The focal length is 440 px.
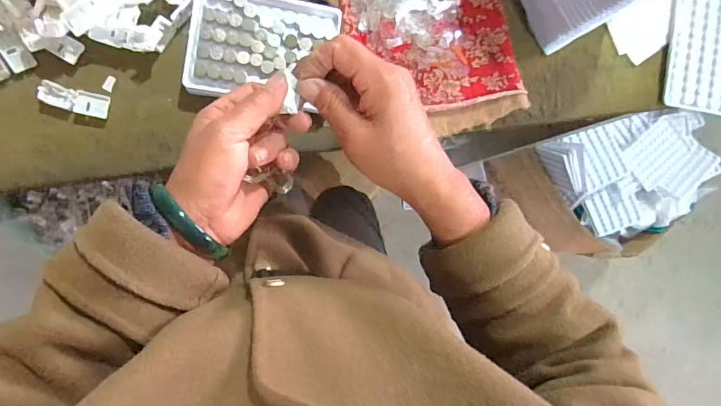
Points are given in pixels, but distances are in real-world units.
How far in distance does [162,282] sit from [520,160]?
0.867 meters

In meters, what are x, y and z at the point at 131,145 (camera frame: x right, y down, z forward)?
(-0.205, -0.051, 0.379)

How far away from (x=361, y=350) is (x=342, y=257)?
202mm

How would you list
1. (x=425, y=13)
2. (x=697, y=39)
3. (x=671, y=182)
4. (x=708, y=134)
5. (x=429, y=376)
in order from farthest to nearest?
(x=708, y=134), (x=671, y=182), (x=697, y=39), (x=425, y=13), (x=429, y=376)

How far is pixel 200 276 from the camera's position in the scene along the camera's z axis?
0.278 m

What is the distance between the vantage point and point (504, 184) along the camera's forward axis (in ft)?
3.533

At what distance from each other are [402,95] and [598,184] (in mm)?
730

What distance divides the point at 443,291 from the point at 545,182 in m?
0.683

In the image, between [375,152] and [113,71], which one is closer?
[375,152]

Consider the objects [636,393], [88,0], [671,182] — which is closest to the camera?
[636,393]

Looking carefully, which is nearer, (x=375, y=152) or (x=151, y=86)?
(x=375, y=152)

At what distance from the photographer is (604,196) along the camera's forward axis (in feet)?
2.945

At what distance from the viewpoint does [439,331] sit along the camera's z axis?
25.9 cm

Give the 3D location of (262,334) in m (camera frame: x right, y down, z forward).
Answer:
(-0.057, 0.076, 0.243)

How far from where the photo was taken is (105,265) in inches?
9.76

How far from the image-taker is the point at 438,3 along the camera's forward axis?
42.6 centimetres

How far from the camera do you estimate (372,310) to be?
0.918ft

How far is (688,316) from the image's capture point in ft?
4.289

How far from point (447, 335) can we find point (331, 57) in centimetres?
19.2

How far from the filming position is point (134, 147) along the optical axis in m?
0.379

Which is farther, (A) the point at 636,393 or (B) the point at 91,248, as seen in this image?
(A) the point at 636,393

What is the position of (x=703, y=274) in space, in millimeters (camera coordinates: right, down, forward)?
(974, 206, 1301)

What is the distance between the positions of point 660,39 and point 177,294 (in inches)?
20.81
